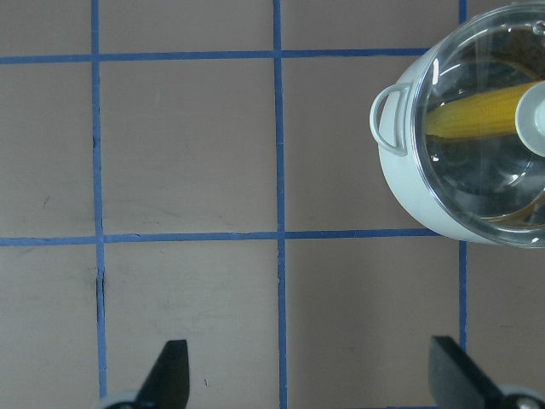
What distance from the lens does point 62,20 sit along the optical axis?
517 mm

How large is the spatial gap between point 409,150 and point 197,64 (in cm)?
29.6

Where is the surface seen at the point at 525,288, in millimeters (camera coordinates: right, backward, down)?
(332, -523, 113)

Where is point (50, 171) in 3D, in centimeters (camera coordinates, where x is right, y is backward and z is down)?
(-29.8, -52.0, -4.2)

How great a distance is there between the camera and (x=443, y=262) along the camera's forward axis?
52.2cm

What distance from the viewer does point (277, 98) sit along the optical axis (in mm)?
519

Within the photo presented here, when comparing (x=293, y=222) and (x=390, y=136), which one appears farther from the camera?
(x=293, y=222)

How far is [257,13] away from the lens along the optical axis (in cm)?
51.8

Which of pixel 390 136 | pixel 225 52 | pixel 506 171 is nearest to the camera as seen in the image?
pixel 390 136

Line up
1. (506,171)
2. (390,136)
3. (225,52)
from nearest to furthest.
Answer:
(390,136)
(506,171)
(225,52)

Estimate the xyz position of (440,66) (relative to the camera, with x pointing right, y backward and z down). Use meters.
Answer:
(0.164, -0.392, -0.137)

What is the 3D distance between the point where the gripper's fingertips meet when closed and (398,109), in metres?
0.321

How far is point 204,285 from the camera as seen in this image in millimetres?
522

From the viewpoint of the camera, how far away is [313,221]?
20.52 inches

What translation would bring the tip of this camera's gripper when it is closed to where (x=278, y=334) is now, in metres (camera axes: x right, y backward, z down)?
(-0.010, -0.363, 0.115)

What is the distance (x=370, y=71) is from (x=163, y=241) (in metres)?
0.354

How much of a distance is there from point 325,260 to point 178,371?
1.320ft

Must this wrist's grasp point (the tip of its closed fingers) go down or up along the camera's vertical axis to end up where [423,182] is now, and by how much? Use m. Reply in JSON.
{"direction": "up", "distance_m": 0.079}

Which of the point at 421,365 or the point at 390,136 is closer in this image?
the point at 390,136

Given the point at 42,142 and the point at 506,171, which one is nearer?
the point at 506,171

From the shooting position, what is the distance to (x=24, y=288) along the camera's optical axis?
0.522 metres

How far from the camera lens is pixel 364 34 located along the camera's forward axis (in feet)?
1.699

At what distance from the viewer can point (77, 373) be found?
52.4 centimetres

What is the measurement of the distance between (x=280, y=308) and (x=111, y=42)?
0.415 metres

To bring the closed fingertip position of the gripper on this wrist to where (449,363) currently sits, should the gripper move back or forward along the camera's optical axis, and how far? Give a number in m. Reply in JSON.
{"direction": "back", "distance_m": 0.033}

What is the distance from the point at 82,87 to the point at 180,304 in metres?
0.315

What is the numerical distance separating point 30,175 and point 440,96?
0.526 meters
